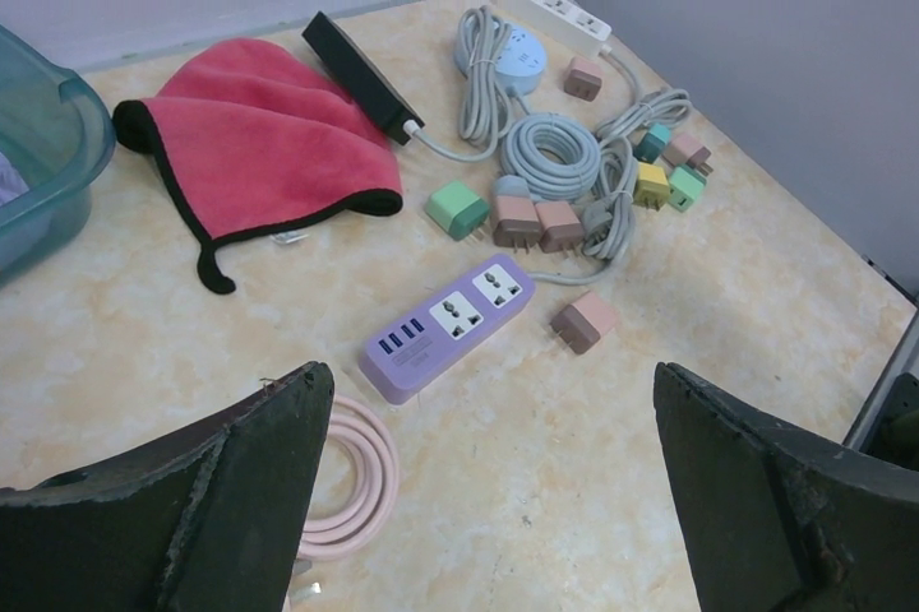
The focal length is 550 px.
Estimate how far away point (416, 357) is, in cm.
41.1
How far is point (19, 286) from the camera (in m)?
0.378
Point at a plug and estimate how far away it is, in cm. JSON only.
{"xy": [585, 319], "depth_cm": 48.3}
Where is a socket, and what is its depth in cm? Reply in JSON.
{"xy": [589, 32], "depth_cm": 73.0}
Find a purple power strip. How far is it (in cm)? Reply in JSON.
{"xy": [424, 343], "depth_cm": 41.9}
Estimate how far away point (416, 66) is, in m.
0.631
